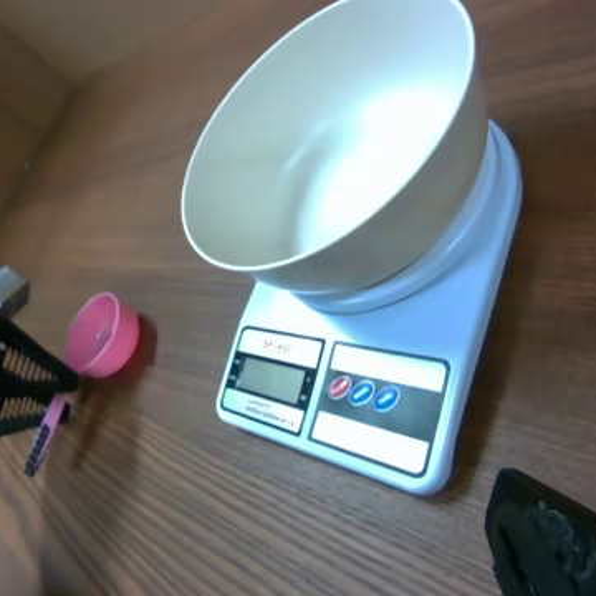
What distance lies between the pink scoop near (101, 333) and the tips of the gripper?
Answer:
I'd put it at 40.5 cm.
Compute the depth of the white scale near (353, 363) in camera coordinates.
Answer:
28.3 cm.
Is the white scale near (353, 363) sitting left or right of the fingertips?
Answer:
That's right.
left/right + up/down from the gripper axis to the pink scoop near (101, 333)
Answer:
The sideways and vertical offset from the gripper's axis to the pink scoop near (101, 333) is 11.9 cm left and 15.9 cm down.
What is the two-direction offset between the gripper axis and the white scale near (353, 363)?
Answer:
Move the gripper 6.3 cm right and 7.8 cm down.
